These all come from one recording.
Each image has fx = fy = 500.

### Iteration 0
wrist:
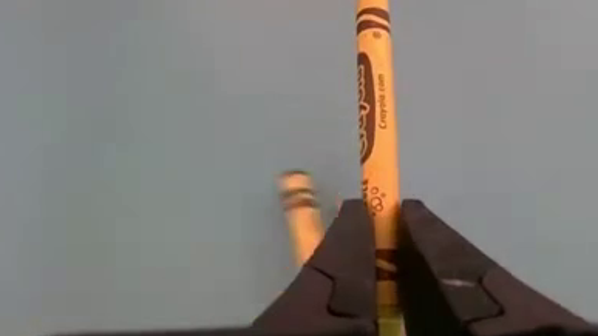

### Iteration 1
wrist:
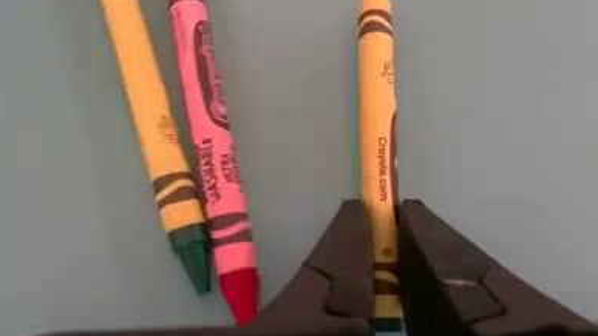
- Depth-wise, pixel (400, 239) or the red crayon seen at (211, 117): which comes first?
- Pixel (400, 239).
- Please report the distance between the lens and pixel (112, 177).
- About 11.2 centimetres.
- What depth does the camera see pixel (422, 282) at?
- About 7.8 centimetres.
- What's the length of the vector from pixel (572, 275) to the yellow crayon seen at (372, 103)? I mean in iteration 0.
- About 9.2 centimetres.
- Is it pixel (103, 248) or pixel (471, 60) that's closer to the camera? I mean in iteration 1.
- Pixel (103, 248).
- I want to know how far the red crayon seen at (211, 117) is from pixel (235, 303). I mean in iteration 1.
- About 4.0 centimetres.
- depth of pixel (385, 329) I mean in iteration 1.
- About 10.1 centimetres.
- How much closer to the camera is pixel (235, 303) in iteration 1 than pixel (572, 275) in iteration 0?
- 4.6 centimetres.
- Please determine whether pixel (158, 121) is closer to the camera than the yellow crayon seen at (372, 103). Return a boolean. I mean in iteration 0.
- False
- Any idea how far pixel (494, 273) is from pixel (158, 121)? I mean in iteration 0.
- About 12.2 centimetres.
